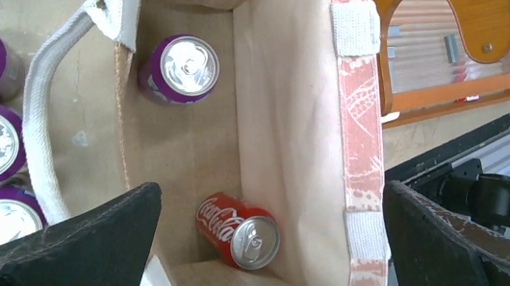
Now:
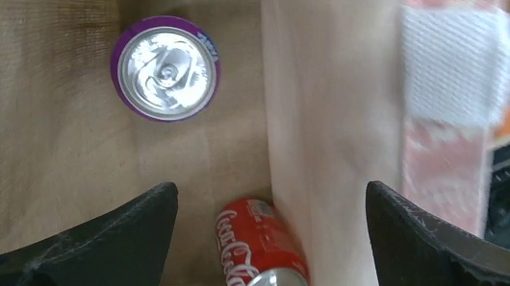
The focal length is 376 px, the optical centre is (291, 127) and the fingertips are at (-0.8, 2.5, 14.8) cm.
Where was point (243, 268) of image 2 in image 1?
[231, 219]
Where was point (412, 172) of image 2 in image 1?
[343, 89]
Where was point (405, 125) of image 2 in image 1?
[338, 63]
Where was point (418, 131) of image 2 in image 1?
[344, 65]
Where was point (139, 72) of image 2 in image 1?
[172, 63]
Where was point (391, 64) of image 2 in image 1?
[328, 34]
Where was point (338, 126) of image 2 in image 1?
[303, 75]
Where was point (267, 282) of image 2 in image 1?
[249, 229]
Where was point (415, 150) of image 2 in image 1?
[344, 76]
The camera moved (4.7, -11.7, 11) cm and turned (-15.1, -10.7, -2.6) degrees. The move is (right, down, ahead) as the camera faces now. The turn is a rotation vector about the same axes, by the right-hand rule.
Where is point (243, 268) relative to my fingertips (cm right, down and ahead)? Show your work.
Same point in image 1: (231, 219)
Lens distortion: small
Corrected for the turn = (231, 219) rotated by (15.1, 10.7, 2.6) degrees = (301, 116)
Disparity in y = 116 − 268 = -152 px
Pixels from centre = 116 − 127 = -11 px
Depth = (focal length × move down − pixels from centre × move ahead) ÷ disparity = (376 × (-11.7) − (-11) × 11) ÷ (-152) = (-4399.2 − (-121)) ÷ (-152) = -4278.2 ÷ (-152) = 28.1 cm
Right of the camera = (x − centre x) × depth ÷ focal length = (243 − 291) × 28.1 ÷ 376 = -3.6 cm
Down from the camera = (y − centre y) × depth ÷ focal length = (268 − 127) × 28.1 ÷ 376 = 10.5 cm
Offset = (right, down, depth) − fingertips = (-3.6, 10.5, 28.1) − (-0.8, 2.5, 14.8) = (-2.8, 8.0, 13.3) cm
Between the fingers? no
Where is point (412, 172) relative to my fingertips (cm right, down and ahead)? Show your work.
Same point in image 1: (343, 89)
Lens distortion: small
Corrected for the turn = (343, 89) rotated by (15.1, 10.7, 2.6) degrees = (428, -17)
Disparity in y = -17 − 172 = -189 px
Pixels from centre = -17 − 127 = -144 px
Depth = (focal length × move down − pixels from centre × move ahead) ÷ disparity = (376 × (-11.7) − (-144) × 11) ÷ (-189) = (-4399.2 − (-1584)) ÷ (-189) = -2815.2 ÷ (-189) = 14.9 cm
Right of the camera = (x − centre x) × depth ÷ focal length = (412 − 291) × 14.9 ÷ 376 = 4.8 cm
Down from the camera = (y − centre y) × depth ÷ focal length = (172 − 127) × 14.9 ÷ 376 = 1.8 cm
Offset = (right, down, depth) − fingertips = (4.8, 1.8, 14.9) − (-0.8, 2.5, 14.8) = (5.6, -0.7, 0.1) cm
Between the fingers? no
